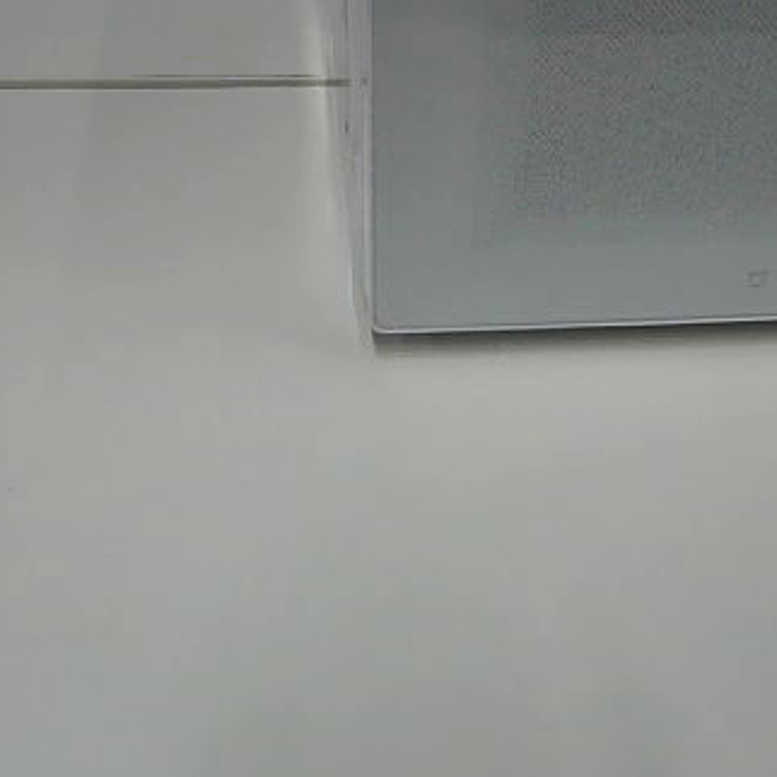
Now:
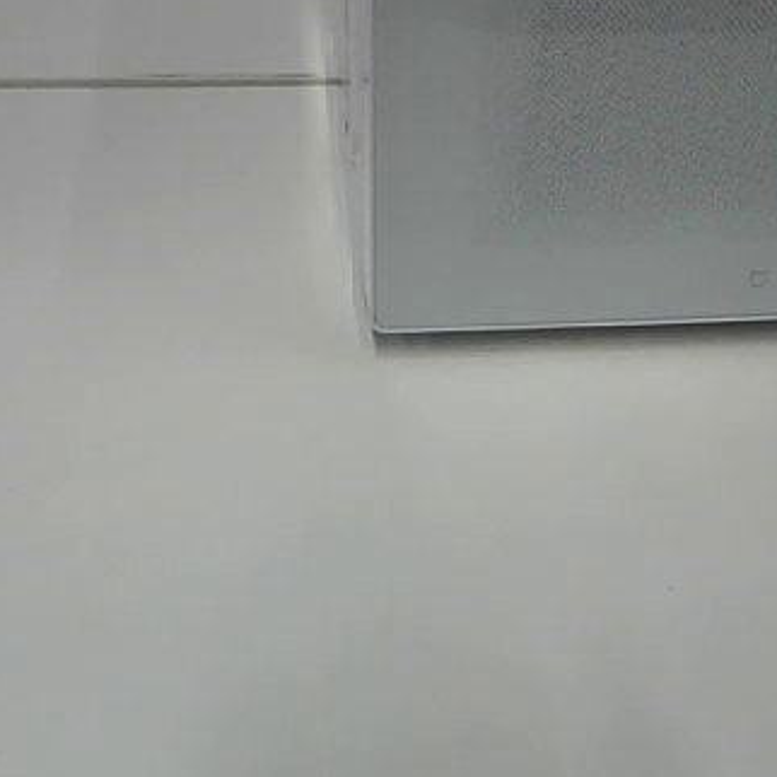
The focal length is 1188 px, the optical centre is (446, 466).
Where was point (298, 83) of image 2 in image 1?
[297, 83]
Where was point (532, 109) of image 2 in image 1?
[531, 110]
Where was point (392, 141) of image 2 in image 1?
[391, 142]
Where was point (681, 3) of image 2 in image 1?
[681, 3]
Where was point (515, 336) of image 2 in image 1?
[515, 337]
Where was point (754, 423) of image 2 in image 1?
[754, 424]
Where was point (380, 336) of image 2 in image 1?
[379, 337]
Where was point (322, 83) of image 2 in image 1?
[321, 84]
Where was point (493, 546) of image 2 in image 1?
[493, 548]
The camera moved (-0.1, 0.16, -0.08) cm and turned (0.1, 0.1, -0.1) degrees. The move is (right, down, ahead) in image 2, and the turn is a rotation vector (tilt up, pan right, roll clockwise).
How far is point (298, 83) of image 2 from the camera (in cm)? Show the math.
In image 1: (297, 83)
Lens distortion: small
Without the rotation = (297, 83) rotated by (-0.1, -0.1, 0.1) degrees = (296, 85)
Parallax in x = 296 − 298 = -2 px, too small to triangulate
Depth ≈ 69.1 cm
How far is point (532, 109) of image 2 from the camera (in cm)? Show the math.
In image 1: (531, 110)
Lens distortion: small
Without the rotation = (531, 110) rotated by (-0.1, -0.1, 0.1) degrees = (529, 112)
Parallax in x = 529 − 532 = -3 px, too small to triangulate
Depth ≈ 44.5 cm
